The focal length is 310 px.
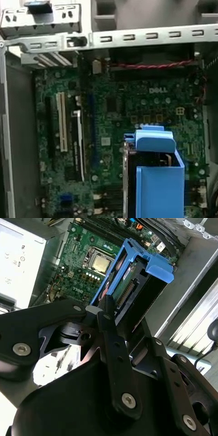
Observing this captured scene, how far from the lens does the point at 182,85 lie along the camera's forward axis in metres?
0.44

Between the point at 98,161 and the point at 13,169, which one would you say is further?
the point at 98,161

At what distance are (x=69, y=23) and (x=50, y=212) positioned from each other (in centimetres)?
27.0

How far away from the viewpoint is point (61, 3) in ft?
1.58

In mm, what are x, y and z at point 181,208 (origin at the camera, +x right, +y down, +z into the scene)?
(29, 40, 119)

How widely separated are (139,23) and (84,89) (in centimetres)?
14.0

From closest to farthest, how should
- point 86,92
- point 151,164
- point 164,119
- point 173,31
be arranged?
point 151,164
point 173,31
point 86,92
point 164,119

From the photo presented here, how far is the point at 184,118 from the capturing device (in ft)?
1.44

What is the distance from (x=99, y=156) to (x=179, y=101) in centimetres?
14.2

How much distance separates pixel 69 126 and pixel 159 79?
147 millimetres

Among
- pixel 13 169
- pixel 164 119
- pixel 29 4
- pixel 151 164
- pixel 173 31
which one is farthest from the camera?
pixel 164 119

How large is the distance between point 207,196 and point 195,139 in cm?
8.6

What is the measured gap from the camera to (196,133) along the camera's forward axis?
437 millimetres

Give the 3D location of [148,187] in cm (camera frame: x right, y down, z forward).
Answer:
(1.6, 3.1, 12.0)

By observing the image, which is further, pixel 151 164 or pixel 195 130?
pixel 195 130

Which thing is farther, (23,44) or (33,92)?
(33,92)

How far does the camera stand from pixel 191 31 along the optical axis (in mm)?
290

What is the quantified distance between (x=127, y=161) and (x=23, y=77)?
327 millimetres

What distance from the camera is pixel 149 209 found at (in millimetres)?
119

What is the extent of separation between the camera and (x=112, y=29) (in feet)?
1.51

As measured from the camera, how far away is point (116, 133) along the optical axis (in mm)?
447

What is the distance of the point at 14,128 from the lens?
36.0 cm

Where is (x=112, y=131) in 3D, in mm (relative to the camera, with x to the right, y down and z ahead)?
(6, 33, 448)
